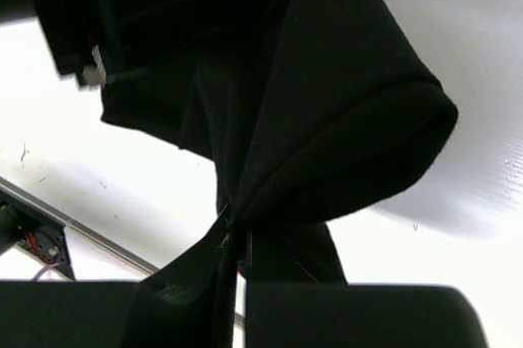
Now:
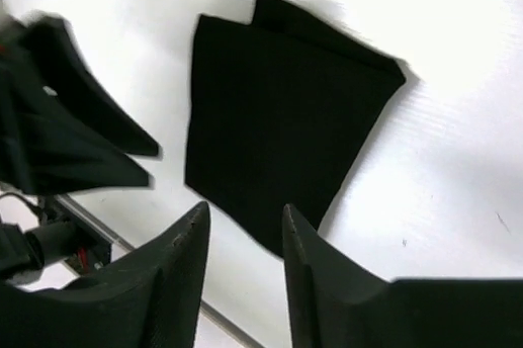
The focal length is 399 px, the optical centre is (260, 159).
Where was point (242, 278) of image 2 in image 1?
hidden
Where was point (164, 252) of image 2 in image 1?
on the gripper
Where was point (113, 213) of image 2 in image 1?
[58, 194]
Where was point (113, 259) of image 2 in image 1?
[69, 242]
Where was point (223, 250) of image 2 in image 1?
[197, 233]
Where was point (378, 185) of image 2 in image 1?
hidden
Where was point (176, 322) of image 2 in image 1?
on the gripper
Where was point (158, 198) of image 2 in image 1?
[109, 178]
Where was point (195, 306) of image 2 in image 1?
on the gripper
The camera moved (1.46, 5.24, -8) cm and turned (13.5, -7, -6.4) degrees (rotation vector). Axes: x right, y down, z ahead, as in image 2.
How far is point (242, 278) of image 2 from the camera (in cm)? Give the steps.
Same point in image 1: hidden, so can't triangulate
Depth by eye: about 43.0 cm
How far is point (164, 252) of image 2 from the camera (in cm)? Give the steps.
Same point in image 1: it moves with the camera, so can't triangulate
Depth by eye: about 9.6 cm
